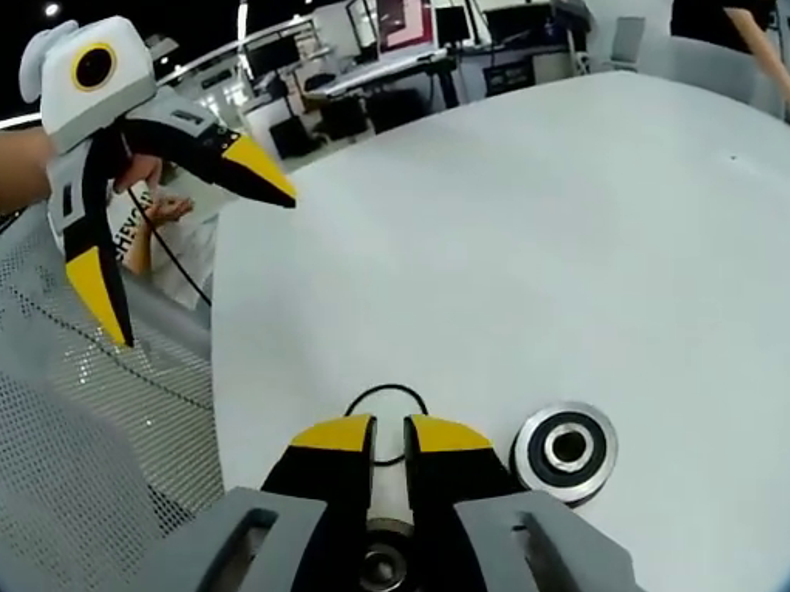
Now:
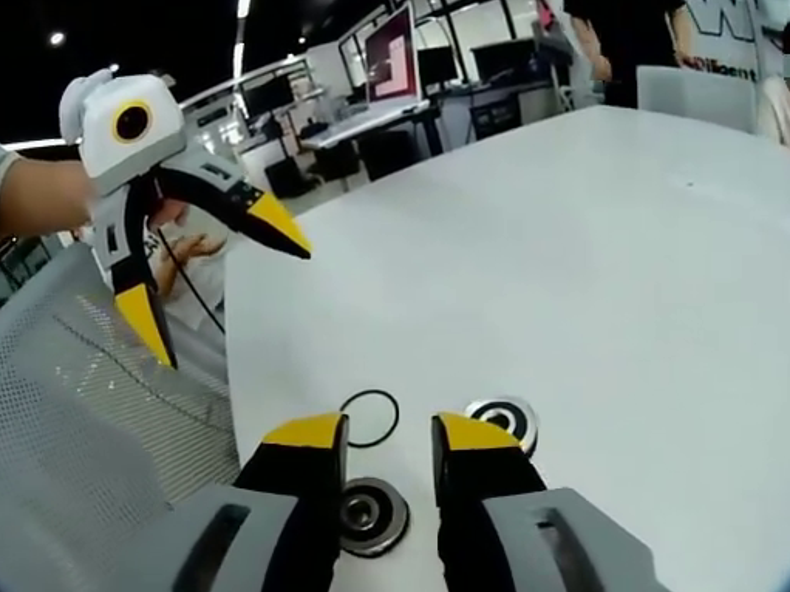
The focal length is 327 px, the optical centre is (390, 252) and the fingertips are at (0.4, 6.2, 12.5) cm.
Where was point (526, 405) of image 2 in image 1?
[603, 418]
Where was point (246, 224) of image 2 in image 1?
[222, 173]
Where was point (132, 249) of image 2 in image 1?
[87, 210]
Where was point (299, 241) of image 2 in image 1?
[283, 188]
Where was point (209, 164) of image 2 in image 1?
[180, 111]
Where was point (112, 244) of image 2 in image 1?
[67, 207]
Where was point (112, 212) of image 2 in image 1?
[70, 170]
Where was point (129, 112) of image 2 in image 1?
[90, 55]
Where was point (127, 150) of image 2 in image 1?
[88, 100]
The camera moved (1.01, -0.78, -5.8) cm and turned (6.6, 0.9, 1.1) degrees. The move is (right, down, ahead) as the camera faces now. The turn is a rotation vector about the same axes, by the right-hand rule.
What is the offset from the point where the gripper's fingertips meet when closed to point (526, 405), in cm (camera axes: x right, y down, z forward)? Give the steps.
Same point in image 1: (603, 418)
Lens distortion: too large to triangulate
Depth ~ 14.6 cm
Right of the camera ~ 7.0 cm
Down from the camera ~ 8.0 cm
Offset = (right, down, depth) - fingertips = (7.0, 8.0, 14.6) - (0.4, 6.2, 12.5) = (6.6, 1.8, 2.1) cm
Between the fingers? no
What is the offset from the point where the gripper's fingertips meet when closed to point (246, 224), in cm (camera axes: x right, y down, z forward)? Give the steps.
Same point in image 1: (222, 173)
Lens distortion: too large to triangulate
Depth ~ 18.4 cm
Right of the camera ~ -8.7 cm
Down from the camera ~ -1.7 cm
Offset = (right, down, depth) - fingertips = (-8.7, -1.7, 18.4) - (0.4, 6.2, 12.5) = (-9.1, -7.9, 5.9) cm
Between the fingers? no
